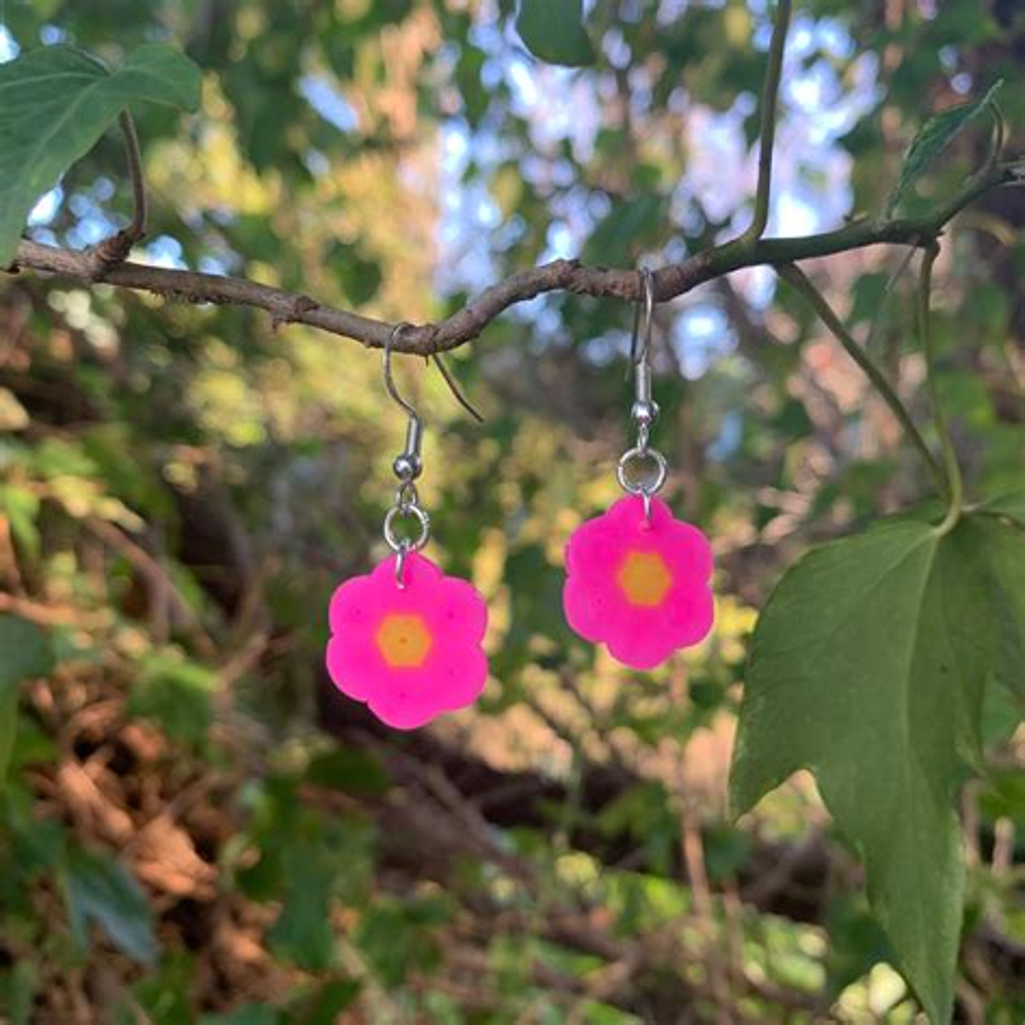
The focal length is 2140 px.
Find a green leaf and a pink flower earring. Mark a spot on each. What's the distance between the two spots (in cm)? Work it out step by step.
Green leaf: at (935, 141), depth ≈ 22.1 cm
Pink flower earring: at (641, 546), depth ≈ 21.4 cm
Difference across the image ≈ 5.2 cm
Depth difference = 22.1 - 21.4 = 0.7 cm
Distance = sqrt(difference across the image^2 + depth difference^2) = sqrt(5.2^2 + 0.7^2) = 5.2 cm
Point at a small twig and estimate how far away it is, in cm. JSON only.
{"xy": [935, 398], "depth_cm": 23.4}
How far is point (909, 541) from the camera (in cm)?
23.6
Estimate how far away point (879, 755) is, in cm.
23.2
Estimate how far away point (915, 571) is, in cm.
23.5
